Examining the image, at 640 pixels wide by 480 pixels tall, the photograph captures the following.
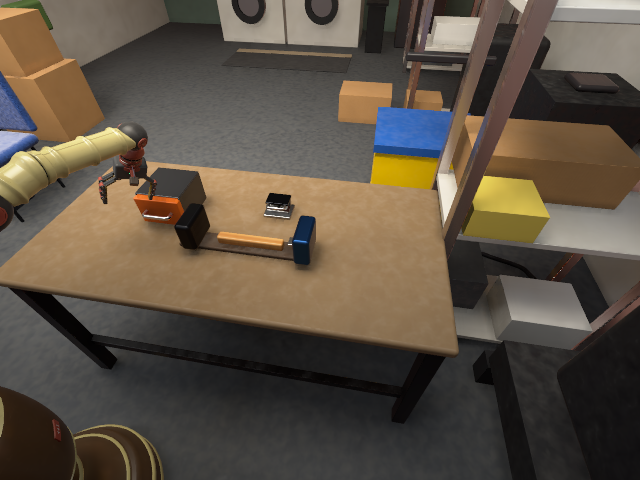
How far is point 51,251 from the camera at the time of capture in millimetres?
1222

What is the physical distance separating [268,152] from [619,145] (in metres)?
2.589

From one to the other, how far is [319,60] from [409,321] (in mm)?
5032

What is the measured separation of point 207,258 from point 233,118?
2954 mm

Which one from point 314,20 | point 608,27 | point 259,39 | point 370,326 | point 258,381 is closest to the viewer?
point 370,326

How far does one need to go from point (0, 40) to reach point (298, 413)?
12.352ft

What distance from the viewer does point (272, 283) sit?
111.6cm

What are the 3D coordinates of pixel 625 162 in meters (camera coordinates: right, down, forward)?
(1.147, -0.291, 1.220)

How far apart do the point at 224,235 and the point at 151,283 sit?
0.293m

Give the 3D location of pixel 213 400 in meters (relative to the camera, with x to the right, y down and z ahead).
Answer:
(-0.520, 0.784, 1.588)

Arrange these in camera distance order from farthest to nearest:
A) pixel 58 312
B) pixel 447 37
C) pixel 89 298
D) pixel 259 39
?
pixel 259 39 > pixel 447 37 > pixel 58 312 > pixel 89 298

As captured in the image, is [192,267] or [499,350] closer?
[192,267]

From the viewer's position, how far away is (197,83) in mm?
4439

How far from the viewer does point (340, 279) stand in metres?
1.128

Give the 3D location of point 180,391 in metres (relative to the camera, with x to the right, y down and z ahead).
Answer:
(-0.694, 0.754, 1.617)

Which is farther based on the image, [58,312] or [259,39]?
[259,39]

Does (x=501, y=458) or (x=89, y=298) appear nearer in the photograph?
(x=89, y=298)

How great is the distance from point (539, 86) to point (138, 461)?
9.091ft

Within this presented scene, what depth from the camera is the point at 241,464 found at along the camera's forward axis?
140.5 cm

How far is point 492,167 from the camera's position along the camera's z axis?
129.5 centimetres

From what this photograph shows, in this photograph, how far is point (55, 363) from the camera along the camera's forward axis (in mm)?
1717

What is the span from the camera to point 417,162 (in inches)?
84.90

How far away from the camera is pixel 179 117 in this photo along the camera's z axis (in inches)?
146.57
